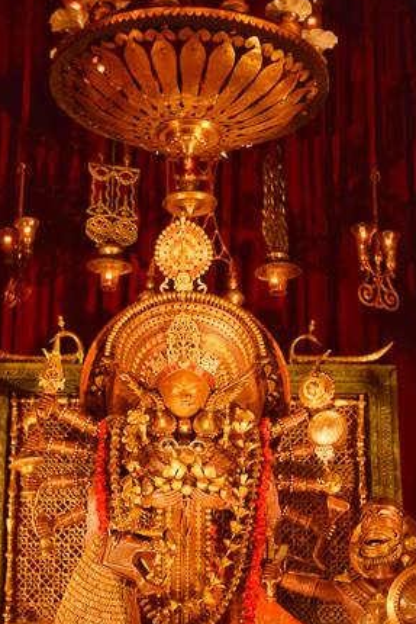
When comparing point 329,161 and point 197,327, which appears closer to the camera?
point 197,327

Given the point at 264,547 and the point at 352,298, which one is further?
the point at 352,298

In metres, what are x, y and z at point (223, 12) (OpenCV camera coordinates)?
(0.06, -1.06, 4.26)

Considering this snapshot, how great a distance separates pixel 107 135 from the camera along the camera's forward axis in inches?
196

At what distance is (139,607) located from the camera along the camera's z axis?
483cm

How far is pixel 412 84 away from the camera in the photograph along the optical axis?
240 inches

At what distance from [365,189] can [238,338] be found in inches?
51.3

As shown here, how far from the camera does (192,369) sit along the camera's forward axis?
4.98 m

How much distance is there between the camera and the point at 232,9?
434 centimetres

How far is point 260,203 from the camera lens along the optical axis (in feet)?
19.4

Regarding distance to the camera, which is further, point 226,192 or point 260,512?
point 226,192

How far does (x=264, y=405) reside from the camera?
5052 mm

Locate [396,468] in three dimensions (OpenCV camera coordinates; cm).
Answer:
(84, 70, 527)

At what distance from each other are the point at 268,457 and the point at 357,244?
1285 mm

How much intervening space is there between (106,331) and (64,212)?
3.28ft

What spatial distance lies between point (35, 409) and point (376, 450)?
1533mm

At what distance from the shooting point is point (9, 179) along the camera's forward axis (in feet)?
19.3

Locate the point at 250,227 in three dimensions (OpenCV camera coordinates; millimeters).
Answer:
(208, -419, 5871)

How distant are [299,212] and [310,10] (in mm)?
1544

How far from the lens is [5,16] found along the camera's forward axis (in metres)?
6.15

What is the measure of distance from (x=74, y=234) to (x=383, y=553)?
2.26 m
